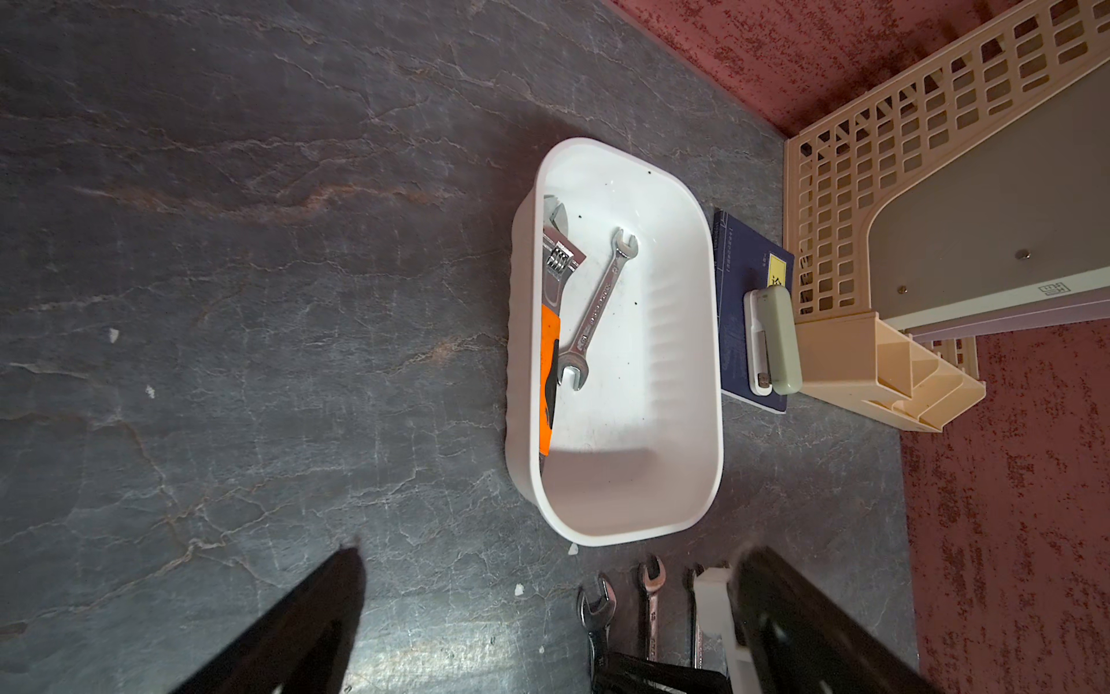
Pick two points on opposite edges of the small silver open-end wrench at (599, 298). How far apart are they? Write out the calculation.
Real span ≈ 12.2 cm
Opposite edges: (571, 369), (624, 240)
Span in the image = √((624 − 571)² + (369 − 240)²) = 139 px
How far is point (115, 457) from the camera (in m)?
0.182
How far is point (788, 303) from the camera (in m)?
0.401
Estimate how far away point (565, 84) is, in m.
0.352
